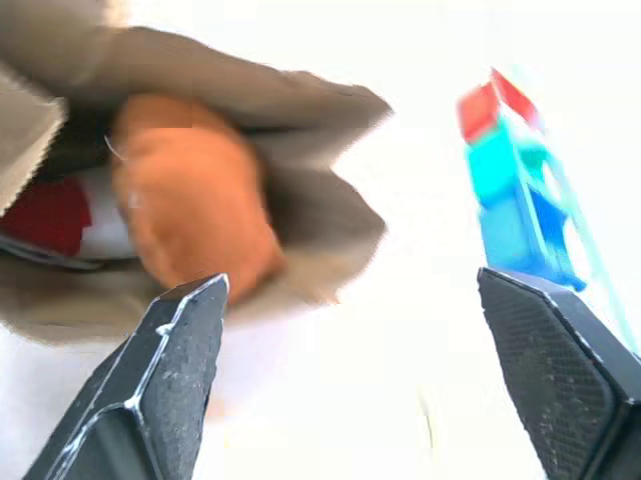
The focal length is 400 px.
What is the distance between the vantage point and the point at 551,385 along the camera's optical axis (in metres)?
0.071

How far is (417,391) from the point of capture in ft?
1.026

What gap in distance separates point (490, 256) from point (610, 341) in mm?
465

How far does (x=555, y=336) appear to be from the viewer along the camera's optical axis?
6.9 centimetres

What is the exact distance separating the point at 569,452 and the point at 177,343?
7.0 cm

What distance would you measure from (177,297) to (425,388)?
0.948ft

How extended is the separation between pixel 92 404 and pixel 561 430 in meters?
0.077

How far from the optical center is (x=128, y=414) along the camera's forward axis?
0.056 m

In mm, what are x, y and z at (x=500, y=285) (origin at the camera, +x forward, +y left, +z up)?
(90, -42, -10)

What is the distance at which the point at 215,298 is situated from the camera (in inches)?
3.69

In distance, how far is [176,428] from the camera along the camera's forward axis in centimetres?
6.8

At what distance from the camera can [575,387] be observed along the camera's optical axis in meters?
0.064

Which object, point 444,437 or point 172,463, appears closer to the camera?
point 172,463

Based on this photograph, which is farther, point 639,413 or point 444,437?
point 444,437

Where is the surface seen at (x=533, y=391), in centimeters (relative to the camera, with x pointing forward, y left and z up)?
(7.7, -4.3, -3.0)

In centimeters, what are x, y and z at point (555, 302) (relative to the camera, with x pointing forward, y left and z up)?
(7.2, -4.4, -1.2)

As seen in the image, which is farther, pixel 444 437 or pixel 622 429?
pixel 444 437

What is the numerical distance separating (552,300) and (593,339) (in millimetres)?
10

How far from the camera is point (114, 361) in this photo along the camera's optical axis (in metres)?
0.063

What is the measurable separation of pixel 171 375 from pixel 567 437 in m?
0.068

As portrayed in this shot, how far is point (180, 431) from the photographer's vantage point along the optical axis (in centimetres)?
6.9
